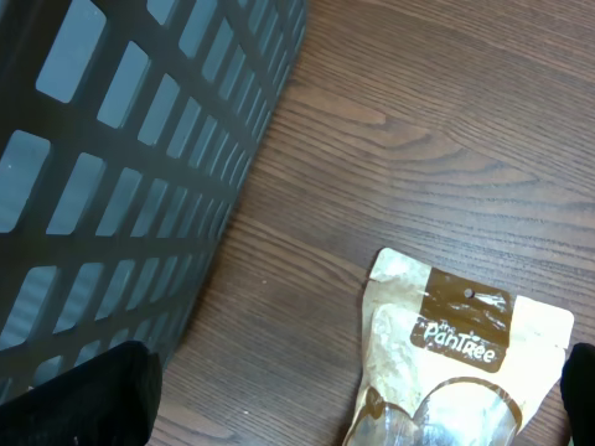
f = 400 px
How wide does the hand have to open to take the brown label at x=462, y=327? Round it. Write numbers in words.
Three inches.
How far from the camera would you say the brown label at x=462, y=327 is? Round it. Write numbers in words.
Twelve inches.
